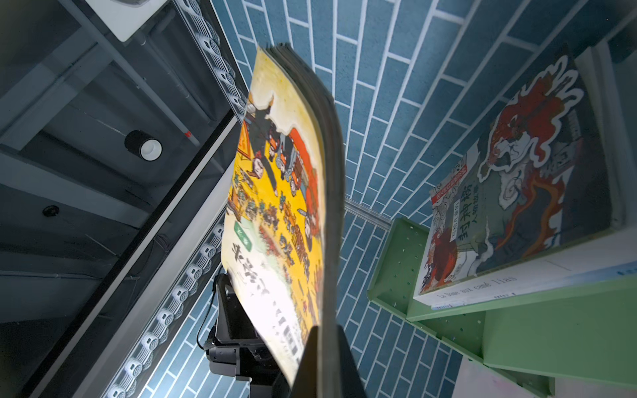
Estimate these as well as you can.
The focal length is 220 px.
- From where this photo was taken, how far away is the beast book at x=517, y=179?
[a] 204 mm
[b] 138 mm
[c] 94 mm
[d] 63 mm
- [a] 204 mm
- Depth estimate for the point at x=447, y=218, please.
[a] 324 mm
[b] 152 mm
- [a] 324 mm
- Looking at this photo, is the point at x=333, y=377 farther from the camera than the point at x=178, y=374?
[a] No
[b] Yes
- [a] No
